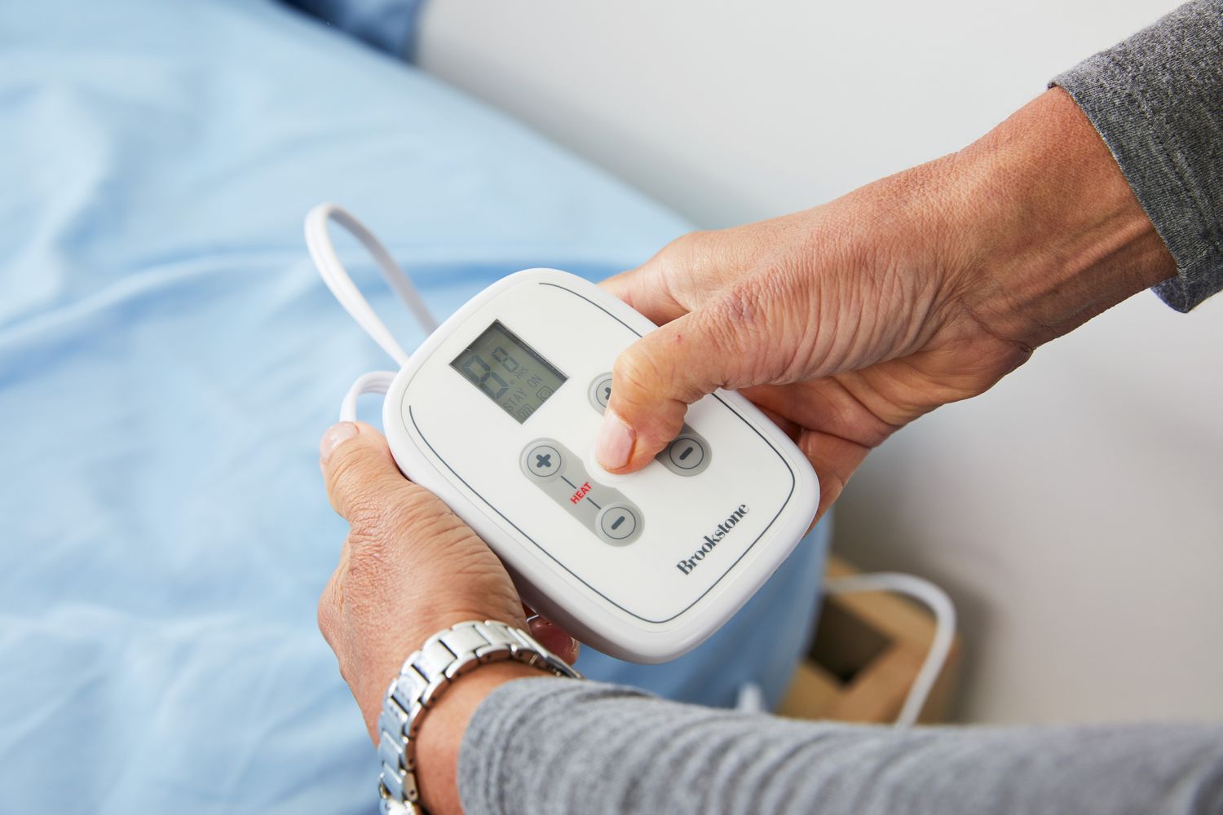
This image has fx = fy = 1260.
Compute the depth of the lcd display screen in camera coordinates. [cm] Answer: 37.9 centimetres
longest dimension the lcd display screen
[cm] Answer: 2.9 centimetres
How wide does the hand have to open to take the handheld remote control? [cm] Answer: 8.4 centimetres
